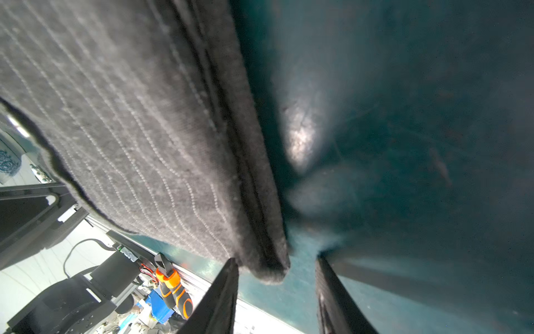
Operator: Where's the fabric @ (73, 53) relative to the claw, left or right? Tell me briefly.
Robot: Measured against the claw, the fabric @ (73, 53) lies left.
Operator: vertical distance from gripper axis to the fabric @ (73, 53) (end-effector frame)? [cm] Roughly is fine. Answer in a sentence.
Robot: Looking through the wrist camera, the vertical separation between the gripper's forward line and the fabric @ (73, 53) is 9 cm up.
